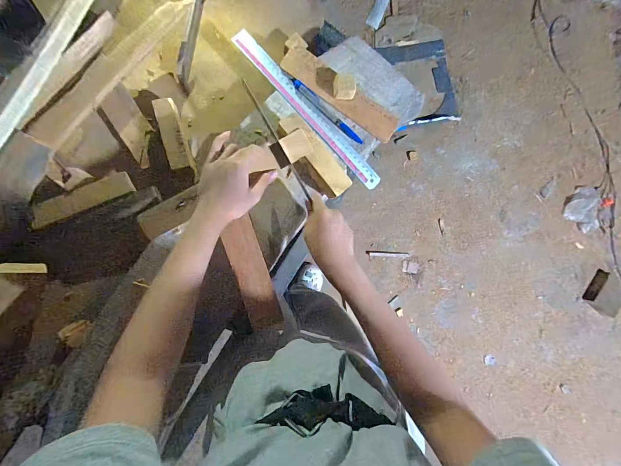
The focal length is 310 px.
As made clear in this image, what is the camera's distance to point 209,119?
534mm

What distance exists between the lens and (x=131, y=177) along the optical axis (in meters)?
0.495

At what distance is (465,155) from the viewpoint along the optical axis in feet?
4.520

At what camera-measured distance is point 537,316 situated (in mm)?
1446

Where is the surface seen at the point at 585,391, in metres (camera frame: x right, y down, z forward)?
(1.326, 0.764, 1.496)

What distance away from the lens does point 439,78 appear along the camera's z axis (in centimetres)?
134.9

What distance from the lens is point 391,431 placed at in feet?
0.888

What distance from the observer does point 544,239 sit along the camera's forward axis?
1446mm

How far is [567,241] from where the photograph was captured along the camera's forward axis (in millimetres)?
1464

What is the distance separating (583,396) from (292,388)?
1.864 metres

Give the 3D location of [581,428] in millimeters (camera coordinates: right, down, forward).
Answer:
(1329, 956, 1523)

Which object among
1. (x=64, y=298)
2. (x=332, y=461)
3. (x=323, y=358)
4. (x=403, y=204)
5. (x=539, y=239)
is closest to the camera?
(x=332, y=461)

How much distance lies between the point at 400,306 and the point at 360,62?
1.024 m

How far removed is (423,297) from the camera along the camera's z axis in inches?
52.56

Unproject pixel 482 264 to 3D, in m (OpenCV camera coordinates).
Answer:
(0.775, 0.141, 1.397)

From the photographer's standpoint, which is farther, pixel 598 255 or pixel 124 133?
pixel 598 255

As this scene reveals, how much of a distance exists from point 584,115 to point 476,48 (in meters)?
0.604

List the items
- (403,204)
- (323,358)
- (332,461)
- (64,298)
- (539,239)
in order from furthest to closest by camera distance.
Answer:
(539,239) > (403,204) > (64,298) > (323,358) > (332,461)

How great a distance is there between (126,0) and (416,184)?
1.130 metres

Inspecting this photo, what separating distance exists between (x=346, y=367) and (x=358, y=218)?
936mm

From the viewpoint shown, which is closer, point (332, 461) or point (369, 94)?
point (332, 461)

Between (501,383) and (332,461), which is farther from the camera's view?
(501,383)

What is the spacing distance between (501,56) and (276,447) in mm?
1780
